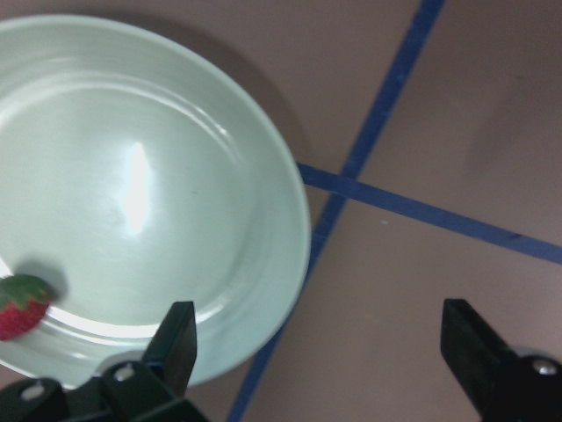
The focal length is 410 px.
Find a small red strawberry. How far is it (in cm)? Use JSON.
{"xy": [26, 294], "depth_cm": 20.9}
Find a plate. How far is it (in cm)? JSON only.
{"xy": [153, 192], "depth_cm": 20.0}
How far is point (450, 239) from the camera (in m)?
0.22
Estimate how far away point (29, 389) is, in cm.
9.2
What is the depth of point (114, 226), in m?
0.21
